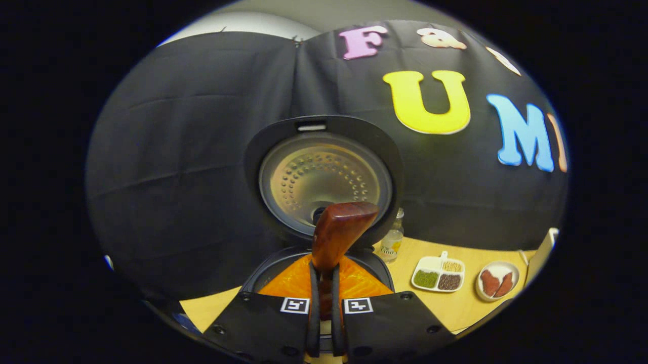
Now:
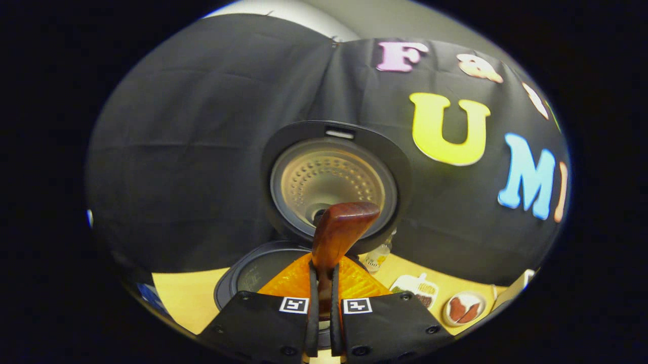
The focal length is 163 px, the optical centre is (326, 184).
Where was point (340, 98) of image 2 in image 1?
[315, 94]
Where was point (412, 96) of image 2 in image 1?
[385, 77]
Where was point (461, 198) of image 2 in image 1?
[462, 168]
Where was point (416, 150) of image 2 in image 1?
[403, 128]
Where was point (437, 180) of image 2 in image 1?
[432, 154]
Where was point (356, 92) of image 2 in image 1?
[329, 85]
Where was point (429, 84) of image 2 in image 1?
[398, 62]
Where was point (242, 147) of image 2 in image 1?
[232, 164]
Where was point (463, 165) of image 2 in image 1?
[454, 132]
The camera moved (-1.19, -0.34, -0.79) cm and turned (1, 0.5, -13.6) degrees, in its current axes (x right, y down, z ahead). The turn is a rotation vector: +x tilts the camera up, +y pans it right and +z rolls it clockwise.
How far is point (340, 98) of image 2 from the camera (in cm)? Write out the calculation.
Same point in image 1: (315, 94)
Lens distortion: too large to triangulate
Estimated depth: about 68.8 cm
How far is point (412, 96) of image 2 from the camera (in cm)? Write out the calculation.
Same point in image 1: (385, 77)
Lens distortion: too large to triangulate
Estimated depth: about 50.7 cm
